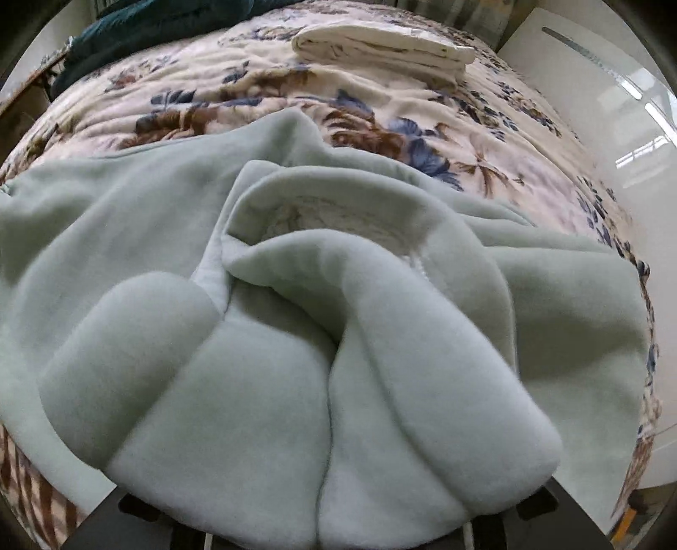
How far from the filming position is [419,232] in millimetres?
87

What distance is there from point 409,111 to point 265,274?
33.5 centimetres

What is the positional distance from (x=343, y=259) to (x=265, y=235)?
0.040 m

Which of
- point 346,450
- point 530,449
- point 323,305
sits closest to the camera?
point 530,449

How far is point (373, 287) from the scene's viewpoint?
2.51 inches

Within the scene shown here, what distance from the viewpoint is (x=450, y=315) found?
0.055m

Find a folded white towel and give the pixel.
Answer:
(381,46)

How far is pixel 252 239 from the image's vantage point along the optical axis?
0.309ft

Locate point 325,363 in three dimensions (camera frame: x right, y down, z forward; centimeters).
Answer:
(-0.3, 2.4, 7.9)

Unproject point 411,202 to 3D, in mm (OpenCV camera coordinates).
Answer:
(27, -29, 86)

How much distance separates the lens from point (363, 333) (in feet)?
0.219

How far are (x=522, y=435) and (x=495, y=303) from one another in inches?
1.82

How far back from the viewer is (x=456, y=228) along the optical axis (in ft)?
0.267

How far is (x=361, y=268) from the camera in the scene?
0.218 feet

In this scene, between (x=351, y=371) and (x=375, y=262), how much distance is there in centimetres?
3.0

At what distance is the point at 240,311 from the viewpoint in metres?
0.079

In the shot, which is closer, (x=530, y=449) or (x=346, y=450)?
(x=530, y=449)

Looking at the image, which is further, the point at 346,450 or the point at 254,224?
the point at 254,224
